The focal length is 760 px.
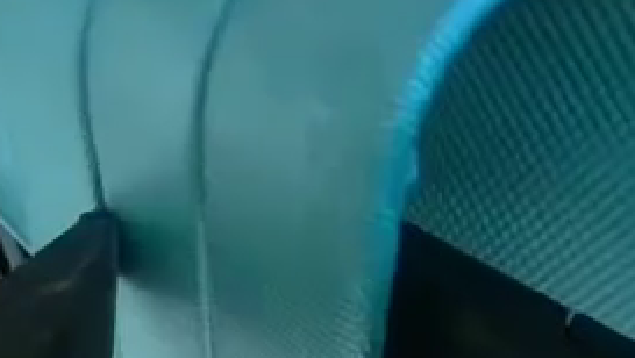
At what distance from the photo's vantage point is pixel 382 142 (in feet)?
0.244

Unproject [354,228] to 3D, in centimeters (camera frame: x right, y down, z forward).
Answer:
(0.3, 0.5, 7.9)

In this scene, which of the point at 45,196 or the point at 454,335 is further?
the point at 45,196

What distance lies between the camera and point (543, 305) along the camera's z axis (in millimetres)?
82

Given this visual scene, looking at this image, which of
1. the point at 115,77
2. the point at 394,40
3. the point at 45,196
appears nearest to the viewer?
the point at 394,40

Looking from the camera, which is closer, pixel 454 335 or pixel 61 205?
pixel 454 335

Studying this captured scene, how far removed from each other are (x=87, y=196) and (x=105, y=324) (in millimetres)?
21

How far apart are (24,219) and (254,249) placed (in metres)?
0.061

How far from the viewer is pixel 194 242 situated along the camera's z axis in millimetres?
97

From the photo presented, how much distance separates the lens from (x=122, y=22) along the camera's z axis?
97mm

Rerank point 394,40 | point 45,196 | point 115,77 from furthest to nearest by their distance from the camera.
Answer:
point 45,196 → point 115,77 → point 394,40

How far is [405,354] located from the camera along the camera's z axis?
8.8 cm

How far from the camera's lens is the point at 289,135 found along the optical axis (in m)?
0.082

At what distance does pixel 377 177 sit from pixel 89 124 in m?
0.050

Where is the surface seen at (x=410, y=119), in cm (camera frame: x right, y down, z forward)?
(0.8, -0.6, 7.3)

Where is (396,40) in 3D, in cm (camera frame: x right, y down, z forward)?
(0.7, -1.3, 7.5)

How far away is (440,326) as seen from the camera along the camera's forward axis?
0.266ft

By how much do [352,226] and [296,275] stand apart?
1.2 centimetres

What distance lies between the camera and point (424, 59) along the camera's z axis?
0.238 ft

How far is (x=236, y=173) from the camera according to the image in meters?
0.088

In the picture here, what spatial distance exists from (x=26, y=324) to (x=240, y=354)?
0.121ft

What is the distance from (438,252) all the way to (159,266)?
0.120ft
